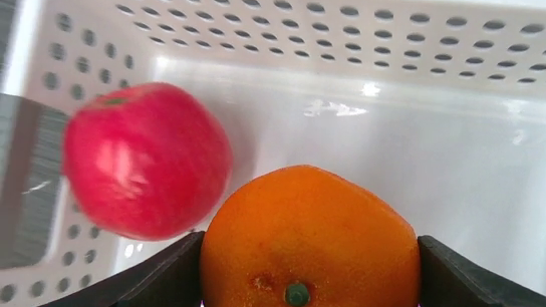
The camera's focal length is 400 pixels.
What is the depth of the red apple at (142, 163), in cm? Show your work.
Physical size ≈ 7.6 cm
Opposite edges: (75, 194), (221, 128)
Apparent size = √((221 - 75)² + (194 - 128)²) = 160 px
Depth = focal length · physical size / apparent size = 400 · 7.6 / 160 = 19.0 cm
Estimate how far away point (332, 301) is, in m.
0.111
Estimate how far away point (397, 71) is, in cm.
21.6
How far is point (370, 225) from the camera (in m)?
0.120
